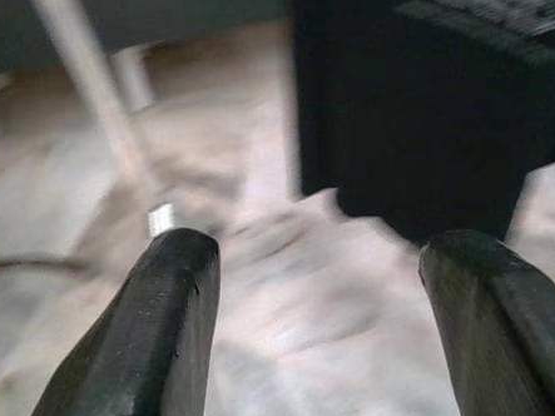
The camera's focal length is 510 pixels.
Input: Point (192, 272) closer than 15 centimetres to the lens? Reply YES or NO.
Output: YES
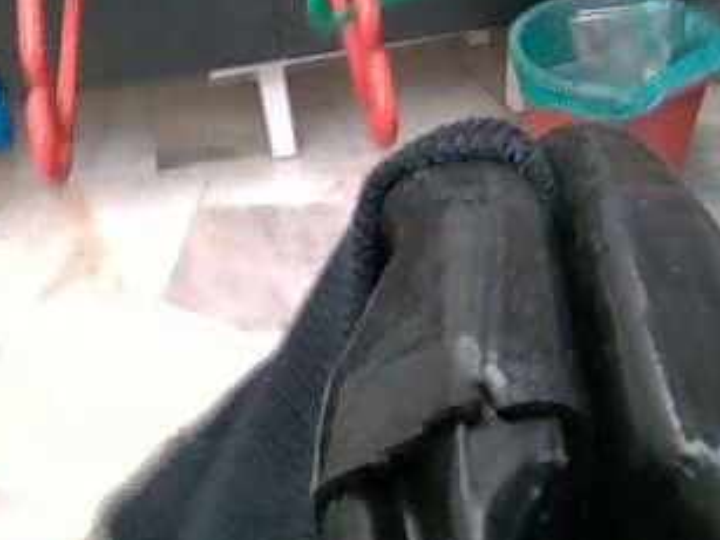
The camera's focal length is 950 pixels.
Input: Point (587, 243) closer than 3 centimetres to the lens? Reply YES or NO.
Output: NO
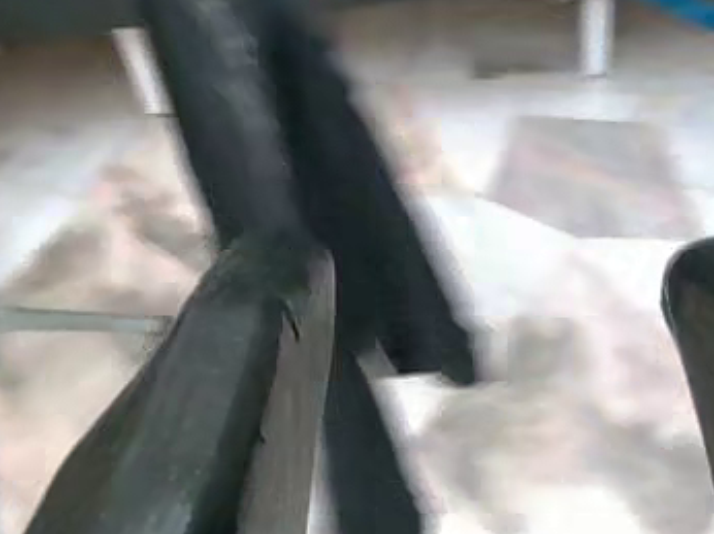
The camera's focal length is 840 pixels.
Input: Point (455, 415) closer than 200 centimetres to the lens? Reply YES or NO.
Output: YES
